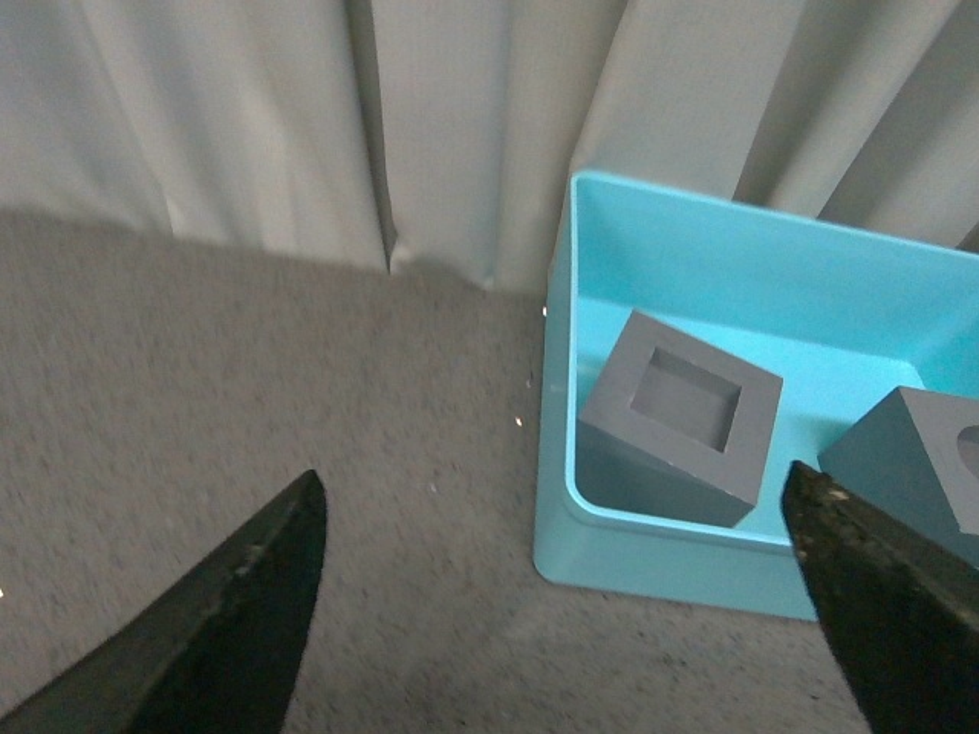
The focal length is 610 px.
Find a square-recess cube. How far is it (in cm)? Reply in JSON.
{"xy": [678, 413], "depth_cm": 31.0}
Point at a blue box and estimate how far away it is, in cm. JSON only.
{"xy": [854, 314], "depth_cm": 45.7}
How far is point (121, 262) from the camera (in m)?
0.420
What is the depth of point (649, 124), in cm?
35.8
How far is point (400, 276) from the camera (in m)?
0.456
